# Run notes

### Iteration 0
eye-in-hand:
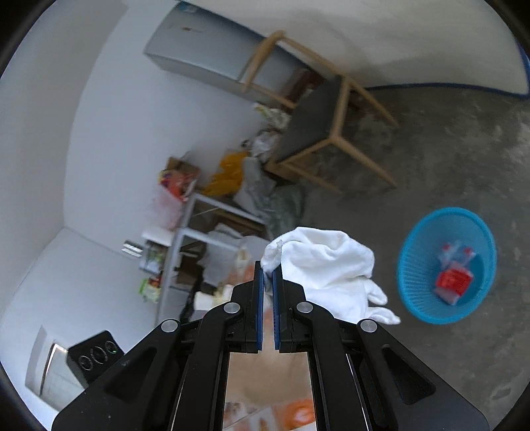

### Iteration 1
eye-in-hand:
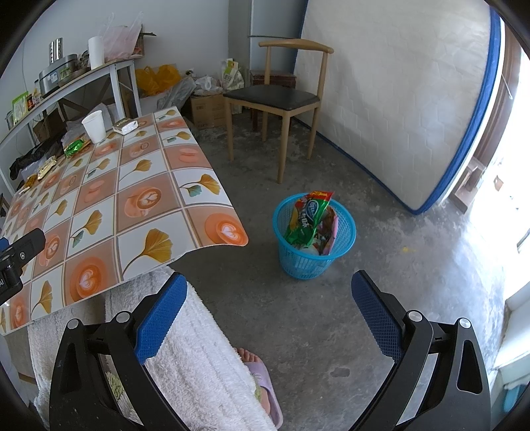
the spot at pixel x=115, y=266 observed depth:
0.17 meters
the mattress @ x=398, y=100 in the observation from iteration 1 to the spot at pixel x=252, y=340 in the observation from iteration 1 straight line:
1.24 meters
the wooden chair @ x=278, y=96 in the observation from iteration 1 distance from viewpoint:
0.82 meters
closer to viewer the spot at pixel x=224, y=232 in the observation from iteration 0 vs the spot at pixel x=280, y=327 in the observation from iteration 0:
the spot at pixel x=280, y=327 in the observation from iteration 0
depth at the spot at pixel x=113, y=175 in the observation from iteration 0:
1.86 meters
